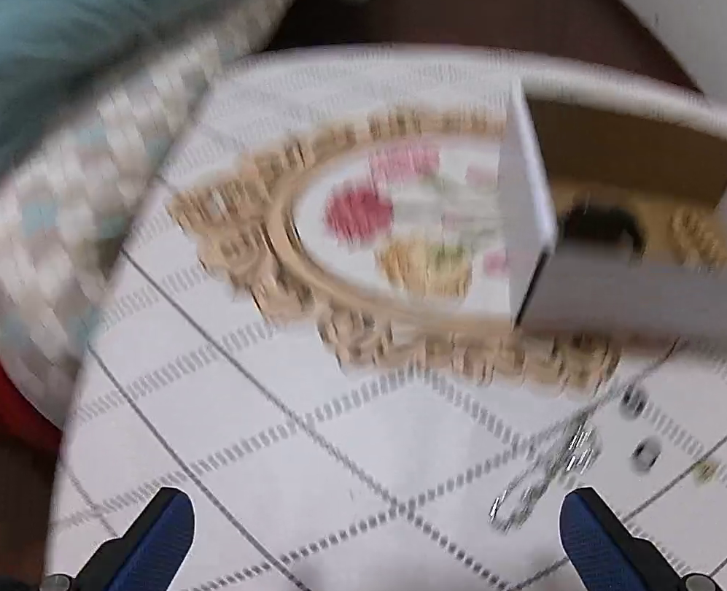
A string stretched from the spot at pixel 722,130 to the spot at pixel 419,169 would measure 0.211m.
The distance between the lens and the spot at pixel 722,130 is 0.205m.
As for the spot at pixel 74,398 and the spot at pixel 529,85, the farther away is the spot at pixel 74,398.
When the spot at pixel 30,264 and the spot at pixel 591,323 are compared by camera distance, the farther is the spot at pixel 30,264.
